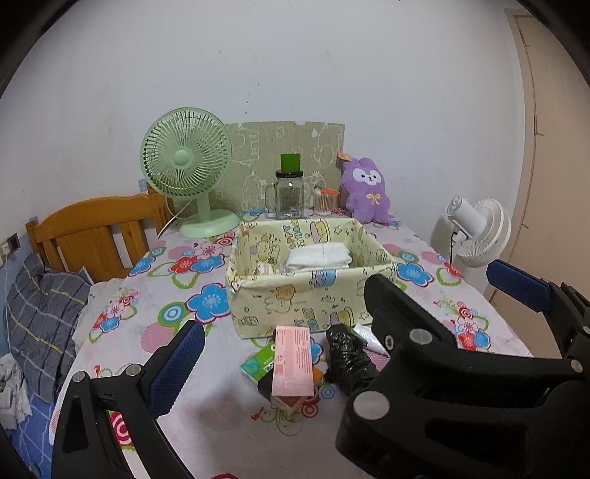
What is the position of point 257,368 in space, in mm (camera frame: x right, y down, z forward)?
(-41, 114, 211)

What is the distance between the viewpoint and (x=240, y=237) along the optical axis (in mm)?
323

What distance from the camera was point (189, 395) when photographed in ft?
0.634

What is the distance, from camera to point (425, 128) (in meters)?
0.625

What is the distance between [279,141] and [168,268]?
0.472m

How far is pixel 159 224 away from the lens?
63.6cm

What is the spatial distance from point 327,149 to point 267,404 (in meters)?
0.672

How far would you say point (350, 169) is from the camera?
62.5 cm

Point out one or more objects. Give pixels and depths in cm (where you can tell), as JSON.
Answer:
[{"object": "purple plush rabbit", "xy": [365, 192], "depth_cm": 59.6}, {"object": "pink packet", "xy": [293, 359], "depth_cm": 21.4}, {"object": "glass jar", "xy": [290, 195]}, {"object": "green tissue pack", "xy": [260, 363], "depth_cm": 21.8}, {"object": "green fan", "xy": [186, 162], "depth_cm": 40.1}]

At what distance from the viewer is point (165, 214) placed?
0.623 m

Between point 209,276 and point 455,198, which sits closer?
point 209,276

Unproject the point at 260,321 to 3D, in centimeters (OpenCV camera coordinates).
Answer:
(-4.2, 7.3, 25.1)

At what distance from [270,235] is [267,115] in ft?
1.446

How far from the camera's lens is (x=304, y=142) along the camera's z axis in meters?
0.626

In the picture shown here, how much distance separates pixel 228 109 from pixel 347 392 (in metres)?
0.711

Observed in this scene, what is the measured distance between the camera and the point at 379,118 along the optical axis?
1.977 ft

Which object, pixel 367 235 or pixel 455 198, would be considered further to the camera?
pixel 455 198
